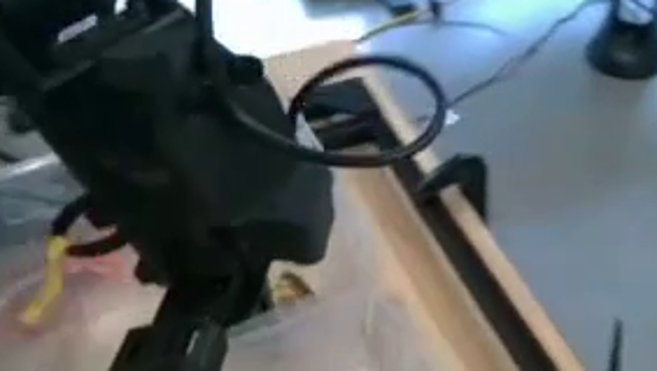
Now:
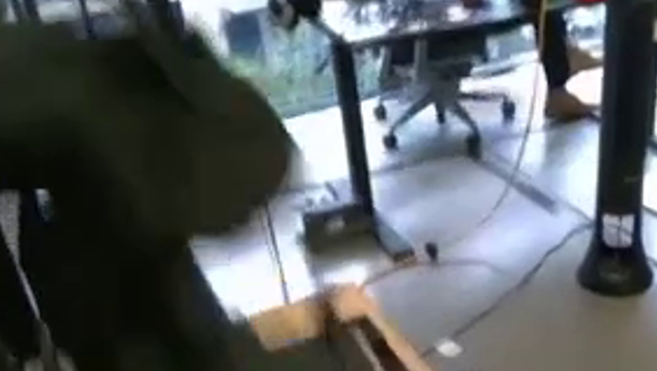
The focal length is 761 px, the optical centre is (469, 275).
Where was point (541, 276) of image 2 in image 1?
[549, 47]
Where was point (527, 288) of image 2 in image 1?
[533, 59]
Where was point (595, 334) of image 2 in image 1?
[598, 117]
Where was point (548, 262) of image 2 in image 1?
[558, 33]
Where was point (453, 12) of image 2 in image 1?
out of view
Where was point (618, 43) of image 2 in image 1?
out of view
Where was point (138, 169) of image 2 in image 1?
moved
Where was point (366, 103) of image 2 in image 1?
out of view
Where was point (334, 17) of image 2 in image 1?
out of view
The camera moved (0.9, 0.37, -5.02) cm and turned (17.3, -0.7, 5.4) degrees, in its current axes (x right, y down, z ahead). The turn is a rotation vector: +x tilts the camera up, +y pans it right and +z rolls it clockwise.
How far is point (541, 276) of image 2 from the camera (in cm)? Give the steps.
In image 1: (549, 47)
Lens distortion: small
With the camera's turn undone = (549, 47) rotated by (-17.3, 0.7, -5.4) degrees = (544, 276)
Disparity in x = 544 - 541 = 3 px, too small to triangulate
Depth by eye: about 252.4 cm
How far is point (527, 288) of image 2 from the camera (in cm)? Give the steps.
In image 1: (533, 59)
Lens distortion: small
With the camera's turn undone = (533, 59) rotated by (-17.3, 0.7, -5.4) degrees = (531, 289)
Disparity in x = 531 - 527 = 4 px, too small to triangulate
Depth by eye: about 247.2 cm
